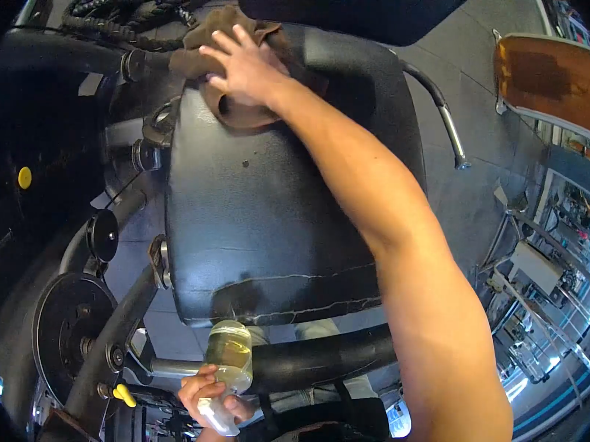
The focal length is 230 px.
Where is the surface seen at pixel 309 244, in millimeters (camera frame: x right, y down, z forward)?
(23, 37, 354)

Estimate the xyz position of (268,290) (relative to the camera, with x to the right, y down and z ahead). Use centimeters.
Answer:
(-4.2, 11.1, 35.0)

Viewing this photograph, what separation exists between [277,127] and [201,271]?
24.7 cm

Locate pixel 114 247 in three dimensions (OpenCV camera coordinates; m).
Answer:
(-0.436, 0.064, 0.417)

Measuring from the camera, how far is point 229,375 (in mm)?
243

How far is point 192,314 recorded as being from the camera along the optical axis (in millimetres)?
337

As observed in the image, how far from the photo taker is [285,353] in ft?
1.93

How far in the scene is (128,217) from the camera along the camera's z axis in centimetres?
80.5

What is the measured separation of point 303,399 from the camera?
0.41 meters

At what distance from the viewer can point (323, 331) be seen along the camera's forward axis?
2.106ft

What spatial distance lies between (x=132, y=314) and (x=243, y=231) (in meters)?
0.37

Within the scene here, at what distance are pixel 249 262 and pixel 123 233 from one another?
0.83 meters

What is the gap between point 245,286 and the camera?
1.116 feet

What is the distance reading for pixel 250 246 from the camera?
33.1 cm

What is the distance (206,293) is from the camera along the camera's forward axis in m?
0.33
